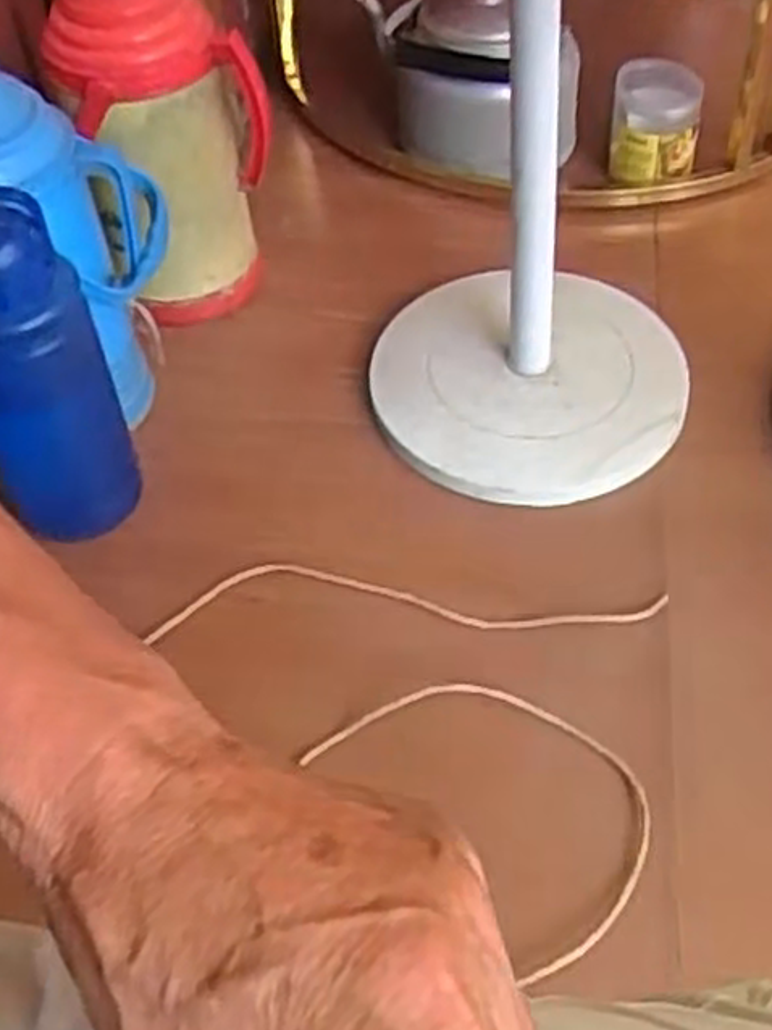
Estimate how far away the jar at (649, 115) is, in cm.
136.7
